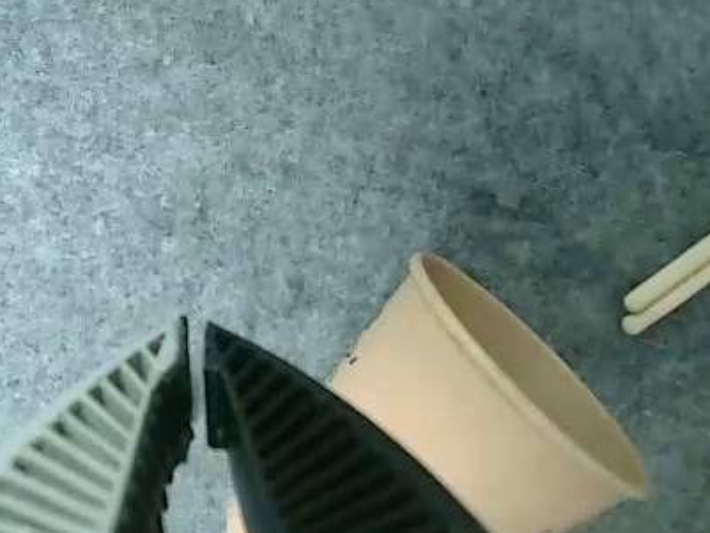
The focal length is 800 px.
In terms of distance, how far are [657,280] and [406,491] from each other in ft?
0.51

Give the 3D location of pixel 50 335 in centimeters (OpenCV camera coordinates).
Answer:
(-9.1, 2.1, 23.2)

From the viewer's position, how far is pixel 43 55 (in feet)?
0.72

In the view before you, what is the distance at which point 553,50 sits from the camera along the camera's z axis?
221 mm

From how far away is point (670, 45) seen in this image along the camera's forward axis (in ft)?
0.73

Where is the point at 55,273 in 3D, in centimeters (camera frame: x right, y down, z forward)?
(-8.8, 0.2, 23.0)

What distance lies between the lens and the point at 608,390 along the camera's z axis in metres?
0.24

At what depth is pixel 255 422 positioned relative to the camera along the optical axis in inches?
4.18

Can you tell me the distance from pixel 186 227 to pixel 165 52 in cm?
5.0

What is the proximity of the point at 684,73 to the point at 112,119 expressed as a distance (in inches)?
6.17

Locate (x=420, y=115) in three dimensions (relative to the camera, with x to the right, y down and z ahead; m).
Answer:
(0.018, -0.042, 0.224)

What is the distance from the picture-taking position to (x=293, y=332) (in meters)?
0.23

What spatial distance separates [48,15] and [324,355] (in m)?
0.12

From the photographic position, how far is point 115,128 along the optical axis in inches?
8.79

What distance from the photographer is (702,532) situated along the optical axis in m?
0.24

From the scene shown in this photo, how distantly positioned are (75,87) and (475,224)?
0.12 metres

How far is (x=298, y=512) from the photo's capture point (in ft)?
0.30

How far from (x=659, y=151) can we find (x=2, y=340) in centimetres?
19.5
